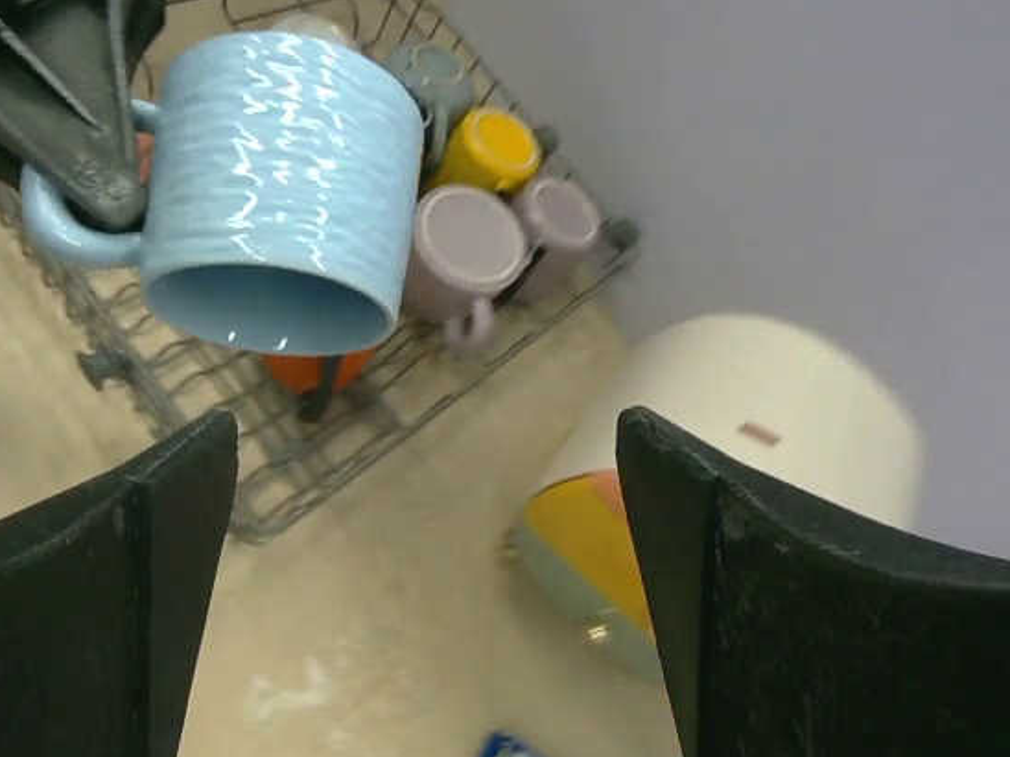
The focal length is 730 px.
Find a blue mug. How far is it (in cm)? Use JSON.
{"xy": [271, 197], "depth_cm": 22.3}
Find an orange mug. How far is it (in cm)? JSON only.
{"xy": [314, 371], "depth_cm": 53.6}
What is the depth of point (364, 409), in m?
0.60
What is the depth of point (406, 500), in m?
0.58
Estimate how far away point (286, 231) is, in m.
0.22
